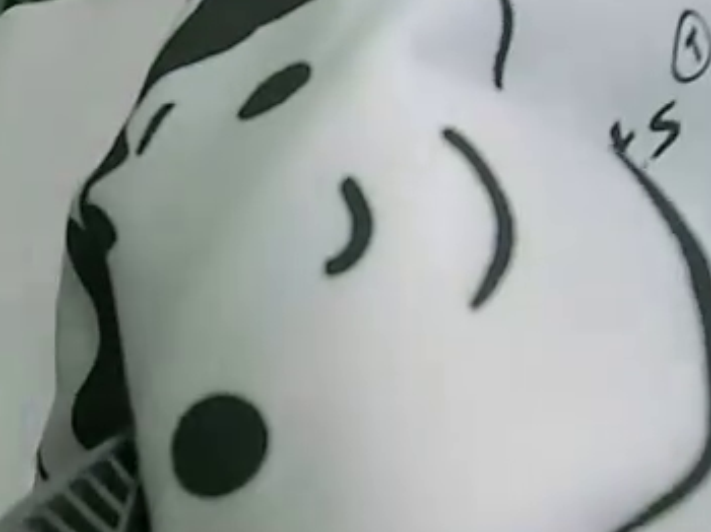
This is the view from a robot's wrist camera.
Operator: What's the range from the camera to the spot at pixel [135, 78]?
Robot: It's roughly 0.503 metres from the lens.
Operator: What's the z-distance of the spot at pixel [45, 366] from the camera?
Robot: 0.458 metres, roughly.
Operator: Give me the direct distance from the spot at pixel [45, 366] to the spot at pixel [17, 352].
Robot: Estimated: 0.024 metres.
